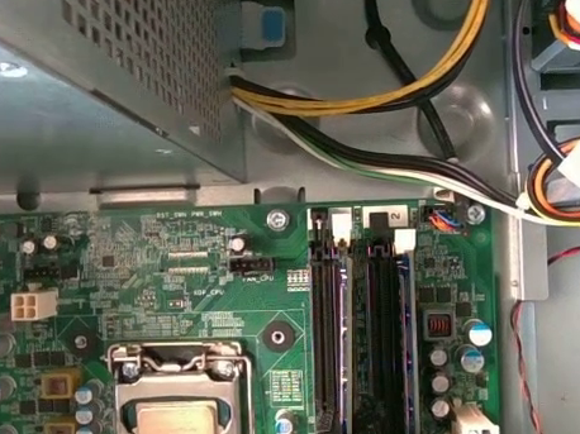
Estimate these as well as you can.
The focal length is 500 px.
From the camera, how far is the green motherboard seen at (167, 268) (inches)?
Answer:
Its depth is about 7.5 in.
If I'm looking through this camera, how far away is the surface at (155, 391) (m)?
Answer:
Maybe 0.183 m.
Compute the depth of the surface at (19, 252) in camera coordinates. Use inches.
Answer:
Looks like 7.7 in.
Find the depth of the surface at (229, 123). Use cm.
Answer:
The camera is 17.3 cm from the surface at (229, 123).
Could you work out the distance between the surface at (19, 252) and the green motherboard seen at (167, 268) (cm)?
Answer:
I get 5.8 cm.
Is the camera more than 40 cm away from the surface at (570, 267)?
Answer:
no
